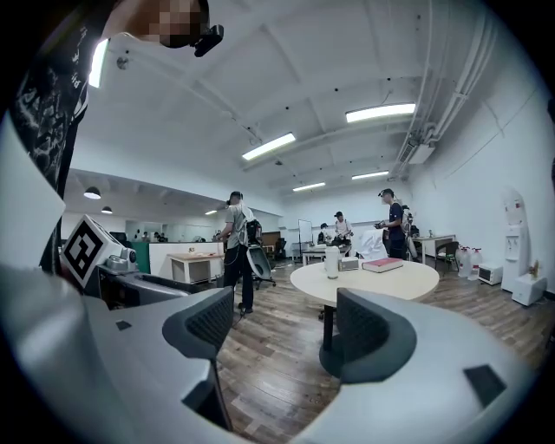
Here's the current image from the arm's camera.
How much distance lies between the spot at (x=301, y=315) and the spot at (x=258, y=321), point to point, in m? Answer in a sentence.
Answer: The spot at (x=301, y=315) and the spot at (x=258, y=321) are 0.58 metres apart.
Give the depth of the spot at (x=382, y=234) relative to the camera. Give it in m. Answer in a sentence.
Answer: The estimated depth of the spot at (x=382, y=234) from the camera is 1.39 metres.
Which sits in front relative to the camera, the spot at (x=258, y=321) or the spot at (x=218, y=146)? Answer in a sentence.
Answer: Of the spot at (x=258, y=321) and the spot at (x=218, y=146), nearest the camera position is the spot at (x=258, y=321).
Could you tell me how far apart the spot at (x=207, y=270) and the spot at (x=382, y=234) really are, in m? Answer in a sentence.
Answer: The spot at (x=382, y=234) lies at a distance from the spot at (x=207, y=270) of about 3.63 metres.
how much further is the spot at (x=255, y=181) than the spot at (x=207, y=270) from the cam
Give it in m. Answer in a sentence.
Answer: The depth offset of the spot at (x=255, y=181) relative to the spot at (x=207, y=270) is 1.95 metres.
